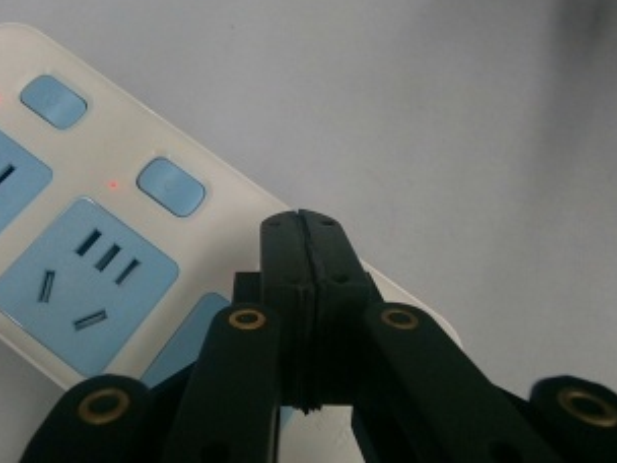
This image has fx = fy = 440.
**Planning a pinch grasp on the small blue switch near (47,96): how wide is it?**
0.011 m

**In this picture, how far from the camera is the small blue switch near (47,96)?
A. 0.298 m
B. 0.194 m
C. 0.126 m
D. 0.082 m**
C. 0.126 m

